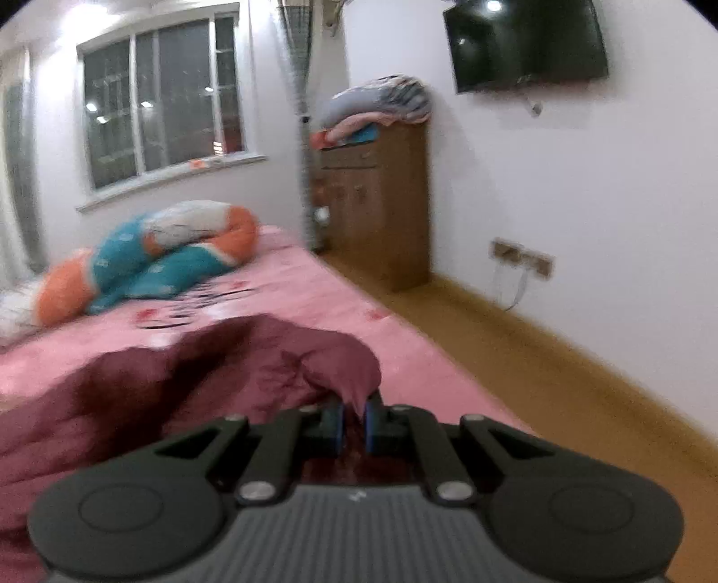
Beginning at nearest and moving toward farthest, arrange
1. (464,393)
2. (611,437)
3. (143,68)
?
(464,393), (611,437), (143,68)

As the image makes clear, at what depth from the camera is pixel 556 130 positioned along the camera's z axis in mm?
820

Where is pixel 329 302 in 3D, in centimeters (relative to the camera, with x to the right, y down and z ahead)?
(-5.8, -2.2, 63.0)

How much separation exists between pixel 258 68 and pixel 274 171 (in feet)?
2.651

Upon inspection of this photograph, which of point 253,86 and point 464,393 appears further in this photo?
point 253,86

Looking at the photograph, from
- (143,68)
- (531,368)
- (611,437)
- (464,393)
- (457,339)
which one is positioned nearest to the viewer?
(464,393)

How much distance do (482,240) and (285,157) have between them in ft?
5.079

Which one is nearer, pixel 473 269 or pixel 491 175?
pixel 491 175

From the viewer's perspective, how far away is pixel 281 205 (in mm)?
2279

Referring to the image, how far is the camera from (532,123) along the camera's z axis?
0.897 meters

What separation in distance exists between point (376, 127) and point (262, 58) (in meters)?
1.291

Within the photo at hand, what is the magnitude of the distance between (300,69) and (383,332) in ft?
7.242

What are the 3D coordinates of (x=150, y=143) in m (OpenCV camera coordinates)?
(-1.493, -1.217, 1.802)

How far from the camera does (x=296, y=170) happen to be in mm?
2214

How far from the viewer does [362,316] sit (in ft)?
1.847

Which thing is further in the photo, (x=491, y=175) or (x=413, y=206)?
(x=413, y=206)

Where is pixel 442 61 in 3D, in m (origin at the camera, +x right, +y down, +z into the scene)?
(0.370, -1.135, 1.150)

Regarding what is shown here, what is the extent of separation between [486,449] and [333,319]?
1.637 ft

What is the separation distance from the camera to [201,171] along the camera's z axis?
6.417ft

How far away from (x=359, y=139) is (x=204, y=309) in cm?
128.0

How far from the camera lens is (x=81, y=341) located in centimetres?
58.0

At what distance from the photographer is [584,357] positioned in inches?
38.96

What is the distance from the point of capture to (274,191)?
2223 mm
